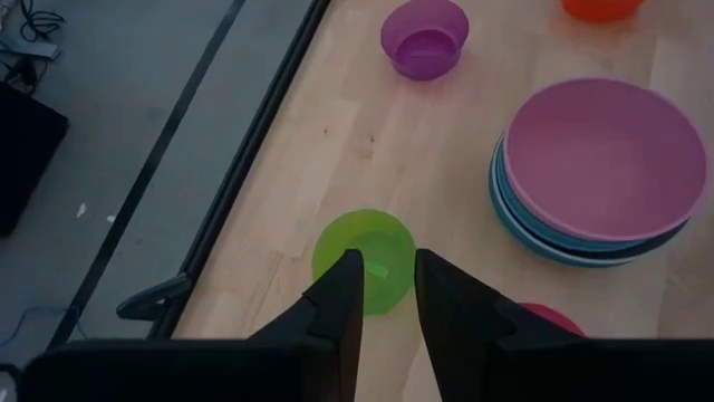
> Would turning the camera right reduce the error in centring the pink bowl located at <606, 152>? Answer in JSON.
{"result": "yes"}
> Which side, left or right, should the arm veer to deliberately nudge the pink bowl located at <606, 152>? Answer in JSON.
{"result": "right"}
